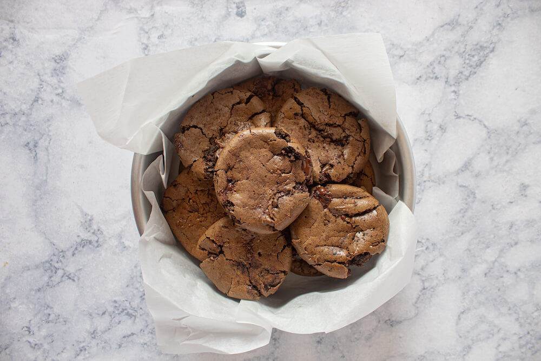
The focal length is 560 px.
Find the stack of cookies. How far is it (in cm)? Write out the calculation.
Position in the image: (275, 187)
Edge pixels: (185, 116), (367, 260)
Size in pixels = sqrt((367 - 185)^2 + (260 - 116)^2) = 232 px
Actual size ≈ 19.1 cm
Distance from the camera = focal length * actual size / size in pixels = 560 * 19.1 / 232 = 46.1 cm
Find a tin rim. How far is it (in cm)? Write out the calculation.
Position in the image: (399, 169)
Edge pixels: (131, 184), (412, 161)
Size in pixels = sqrt((412 - 131)^2 + (184 - 161)^2) = 282 px
Actual size ≈ 23.0 cm
Distance from the camera = focal length * actual size / size in pixels = 560 * 23.0 / 282 = 45.7 cm
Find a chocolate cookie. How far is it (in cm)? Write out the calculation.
Position in the image: (263, 179)
Edge pixels: (262, 128), (264, 232)
Size in pixels = sqrt((264 - 262)^2 + (232 - 128)^2) = 104 px
Actual size ≈ 8.2 cm
Distance from the camera = focal length * actual size / size in pixels = 560 * 8.2 / 104 = 44.2 cm
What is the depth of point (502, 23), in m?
0.558
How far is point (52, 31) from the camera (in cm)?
56.1
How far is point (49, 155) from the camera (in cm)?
56.4
